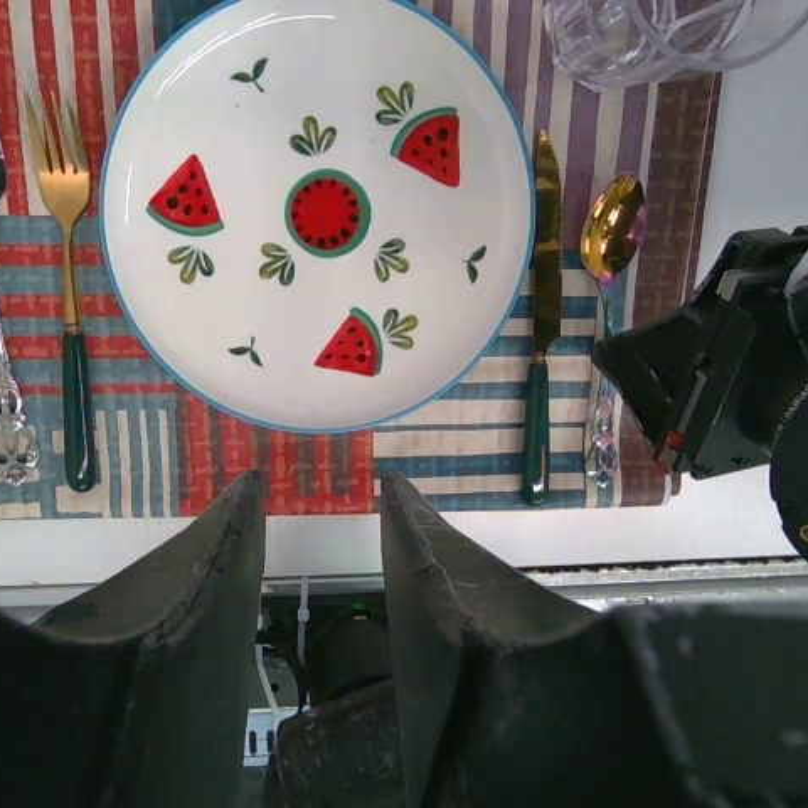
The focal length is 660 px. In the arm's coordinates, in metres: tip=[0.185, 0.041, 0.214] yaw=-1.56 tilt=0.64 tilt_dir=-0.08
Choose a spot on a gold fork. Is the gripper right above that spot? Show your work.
Gold fork: pixel (58, 143)
Where the gripper would land: (298, 351)
Offset right in the picture: about -0.112 m
Offset up in the picture: about 0.102 m
Picture right, in the arm's axes = (cos(yaw), sin(yaw)) = (cos(-1.56), sin(-1.56)) = (0.011, -1.000)
Picture up, in the arm's axes = (-sin(yaw), cos(yaw)) = (1.000, 0.011)
Move = offset right * picture right + offset up * picture up = -0.112 * (0.011, -1.000) + 0.102 * (1.000, 0.011) = (0.101, 0.113) m
Target = tip + move = (0.185, 0.041) + (0.101, 0.113) = (0.286, 0.154) m
Distance to move = sqrt(0.101^2 + 0.113^2) = 0.152 m
Lined up (within 0.02 m)? 0.152 >= 0.02, so no
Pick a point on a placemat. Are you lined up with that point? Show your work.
Placemat: pixel (169, 450)
Where the gripper would land: (298, 351)
Offset right in the picture: about -0.070 m
Offset up in the picture: about -0.052 m
Picture right, in the arm's axes = (cos(yaw), sin(yaw)) = (cos(-1.56), sin(-1.56)) = (0.011, -1.000)
Picture up, in the arm's axes = (-sin(yaw), cos(yaw)) = (1.000, 0.011)
Move = offset right * picture right + offset up * picture up = -0.070 * (0.011, -1.000) + (-0.052) * (1.000, 0.011) = (-0.053, 0.069) m
Target = tip + move = (0.185, 0.041) + (-0.053, 0.069) = (0.132, 0.110) m
Distance to move = sqrt((-0.053)^2 + 0.069^2) = 0.087 m
Lined up (within 0.02 m)? 0.087 >= 0.02, so no
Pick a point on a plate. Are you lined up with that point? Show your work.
Plate: pixel (318, 180)
Where the gripper would land: (298, 351)
Offset right in the picture: about 0.012 m
Offset up in the picture: about 0.084 m
Picture right, in the arm's axes = (cos(yaw), sin(yaw)) = (cos(-1.56), sin(-1.56)) = (0.011, -1.000)
Picture up, in the arm's axes = (-sin(yaw), cos(yaw)) = (1.000, 0.011)
Move = offset right * picture right + offset up * picture up = 0.012 * (0.011, -1.000) + 0.084 * (1.000, 0.011) = (0.084, -0.011) m
Target = tip + move = (0.185, 0.041) + (0.084, -0.011) = (0.269, 0.030) m
Distance to move = sqrt(0.084^2 + (-0.011)^2) = 0.085 m
Lined up (within 0.02 m)? 0.085 >= 0.02, so no
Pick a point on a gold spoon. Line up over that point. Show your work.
Gold spoon: pixel (611, 239)
Where the gripper would land: (298, 351)
Offset right in the picture: about 0.159 m
Offset up in the picture: about 0.055 m
Picture right, in the arm's axes = (cos(yaw), sin(yaw)) = (cos(-1.56), sin(-1.56)) = (0.011, -1.000)
Picture up, in the arm's axes = (-sin(yaw), cos(yaw)) = (1.000, 0.011)
Move = offset right * picture right + offset up * picture up = 0.159 * (0.011, -1.000) + 0.055 * (1.000, 0.011) = (0.057, -0.158) m
Target = tip + move = (0.185, 0.041) + (0.057, -0.158) = (0.242, -0.117) m
Distance to move = sqrt(0.057^2 + (-0.158)^2) = 0.168 m
Lined up before the move (within 0.02 m)? 0.168 >= 0.02, so no
